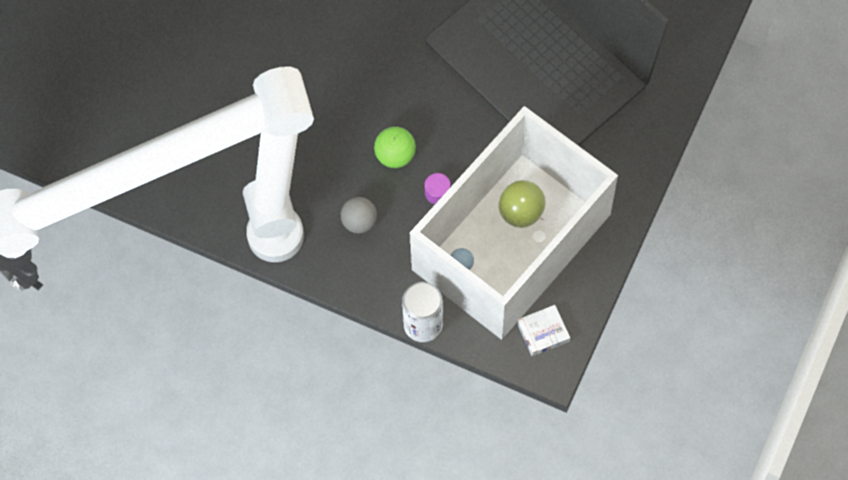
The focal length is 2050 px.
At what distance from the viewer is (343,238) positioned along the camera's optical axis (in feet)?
11.734

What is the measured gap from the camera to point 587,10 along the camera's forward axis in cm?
366.0

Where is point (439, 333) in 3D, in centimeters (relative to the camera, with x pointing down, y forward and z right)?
(15.9, 350.4, 2.6)

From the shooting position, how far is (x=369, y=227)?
3.546 metres

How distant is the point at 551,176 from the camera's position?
3.610 meters

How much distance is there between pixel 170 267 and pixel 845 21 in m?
1.590

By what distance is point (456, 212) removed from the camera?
351.1 cm

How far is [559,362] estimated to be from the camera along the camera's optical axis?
348.6cm

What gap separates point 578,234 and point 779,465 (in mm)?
519

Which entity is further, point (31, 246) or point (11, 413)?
point (11, 413)

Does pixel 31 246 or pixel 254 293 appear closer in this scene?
pixel 31 246

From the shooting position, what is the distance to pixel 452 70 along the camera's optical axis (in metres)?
3.696

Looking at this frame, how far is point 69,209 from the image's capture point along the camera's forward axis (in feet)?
10.525

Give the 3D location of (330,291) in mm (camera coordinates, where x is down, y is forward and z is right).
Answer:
(89, 3540, -161)

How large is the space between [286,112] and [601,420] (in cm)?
142.4

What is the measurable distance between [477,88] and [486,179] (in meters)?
0.213

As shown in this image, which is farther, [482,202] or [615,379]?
[615,379]
